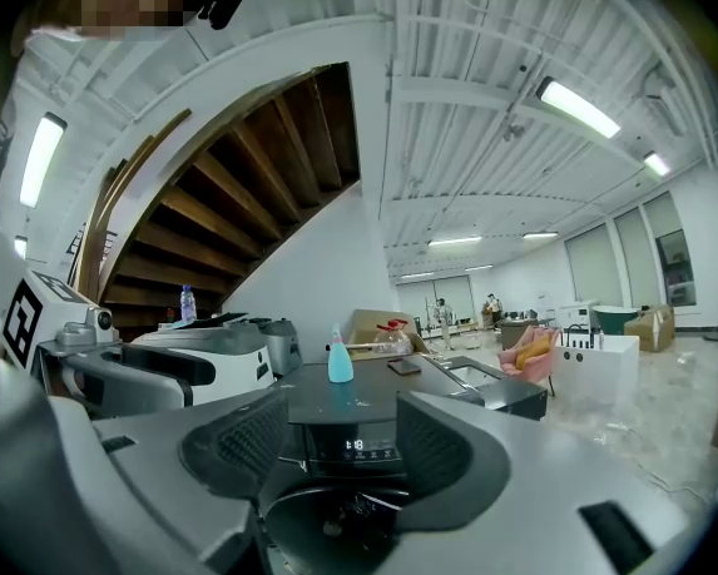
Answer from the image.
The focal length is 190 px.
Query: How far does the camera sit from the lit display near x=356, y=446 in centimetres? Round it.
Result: 31 centimeters
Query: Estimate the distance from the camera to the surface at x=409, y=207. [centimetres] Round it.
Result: 275 centimeters
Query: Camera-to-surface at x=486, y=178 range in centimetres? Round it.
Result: 228 centimeters
